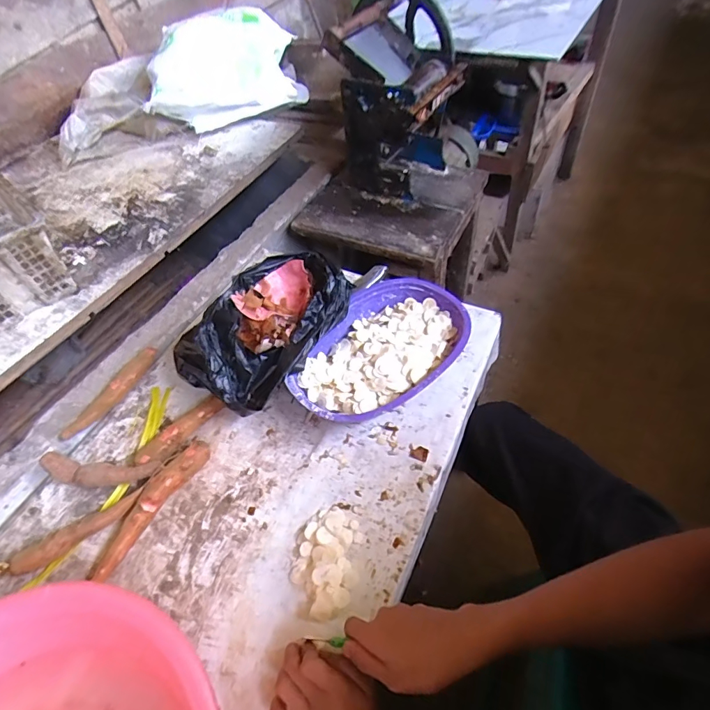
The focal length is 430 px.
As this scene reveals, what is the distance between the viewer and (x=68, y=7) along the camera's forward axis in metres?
1.392

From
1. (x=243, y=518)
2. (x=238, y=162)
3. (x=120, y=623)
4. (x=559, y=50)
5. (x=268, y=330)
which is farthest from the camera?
(x=238, y=162)

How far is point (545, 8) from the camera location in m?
0.848

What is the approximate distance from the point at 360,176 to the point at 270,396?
22.48 inches

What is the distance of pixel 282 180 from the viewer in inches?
52.23

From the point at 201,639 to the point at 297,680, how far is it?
0.144m

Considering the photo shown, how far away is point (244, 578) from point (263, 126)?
4.062 feet

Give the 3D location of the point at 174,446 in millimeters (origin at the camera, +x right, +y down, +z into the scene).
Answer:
(-275, 139, 649)

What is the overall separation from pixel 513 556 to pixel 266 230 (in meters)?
0.977

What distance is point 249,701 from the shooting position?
0.460 m

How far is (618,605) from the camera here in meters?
0.347

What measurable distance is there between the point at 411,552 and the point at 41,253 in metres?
0.825

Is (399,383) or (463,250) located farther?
(463,250)

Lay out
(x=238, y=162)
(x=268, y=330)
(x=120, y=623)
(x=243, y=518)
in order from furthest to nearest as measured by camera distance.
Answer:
1. (x=238, y=162)
2. (x=268, y=330)
3. (x=243, y=518)
4. (x=120, y=623)

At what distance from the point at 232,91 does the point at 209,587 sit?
56.66 inches

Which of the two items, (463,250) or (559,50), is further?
(463,250)

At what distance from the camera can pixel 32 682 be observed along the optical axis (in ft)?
1.531

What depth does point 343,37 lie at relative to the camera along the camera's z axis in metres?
0.795

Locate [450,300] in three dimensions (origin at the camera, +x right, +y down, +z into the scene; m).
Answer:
(0.159, -0.091, 0.707)

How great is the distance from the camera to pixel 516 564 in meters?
1.022

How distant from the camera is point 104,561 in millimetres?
552

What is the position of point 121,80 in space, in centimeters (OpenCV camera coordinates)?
(-84.9, -99.8, 155.5)
